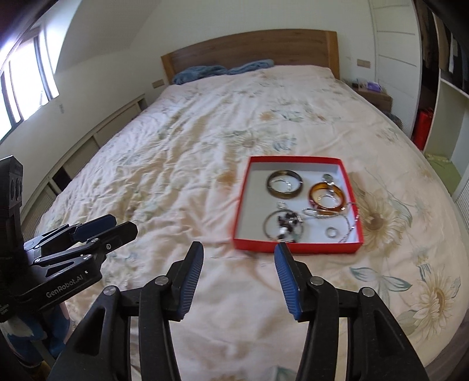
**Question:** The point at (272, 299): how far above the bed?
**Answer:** 2.4 centimeters.

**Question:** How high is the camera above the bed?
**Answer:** 26.4 centimeters.

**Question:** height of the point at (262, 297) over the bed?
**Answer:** 2.3 centimeters.

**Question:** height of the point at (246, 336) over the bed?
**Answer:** 2.4 centimeters.

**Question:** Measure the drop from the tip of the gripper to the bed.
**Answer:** 14.6 centimeters.

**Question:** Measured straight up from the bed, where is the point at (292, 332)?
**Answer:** 2.5 centimeters.

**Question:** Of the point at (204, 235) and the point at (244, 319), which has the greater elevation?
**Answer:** The point at (244, 319).

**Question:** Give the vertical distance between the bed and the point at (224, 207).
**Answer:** 0.0 centimeters.

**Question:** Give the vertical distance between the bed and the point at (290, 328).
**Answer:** 2.5 centimeters.

